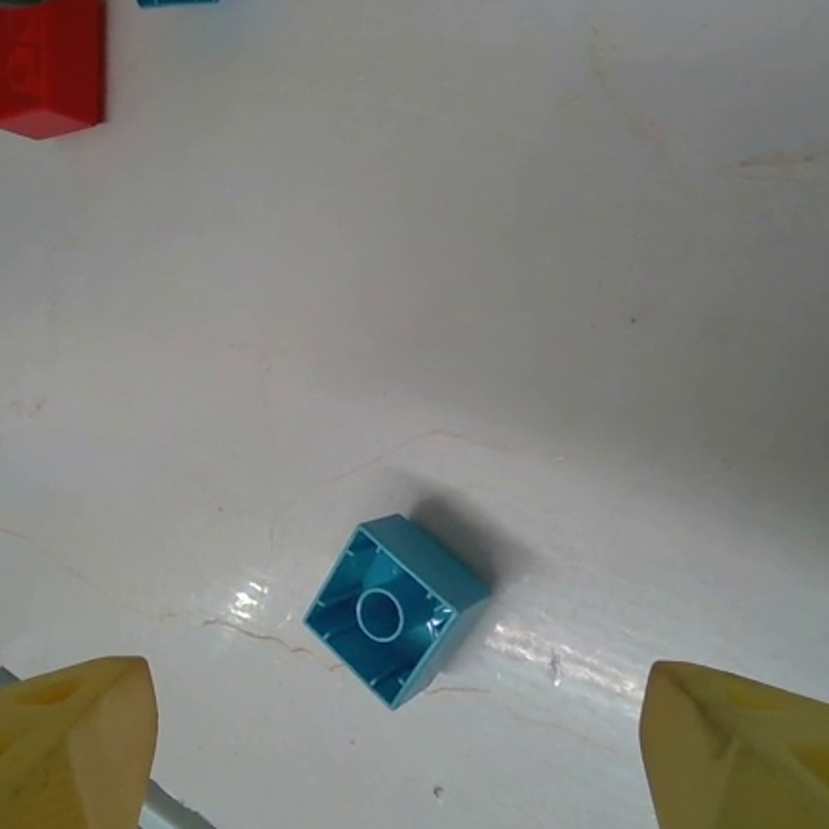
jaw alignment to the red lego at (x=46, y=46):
11.0 centimetres left / 7.5 centimetres up
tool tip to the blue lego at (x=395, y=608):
8.6 centimetres
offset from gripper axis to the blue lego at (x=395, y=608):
0.1 centimetres left / 4.7 centimetres down
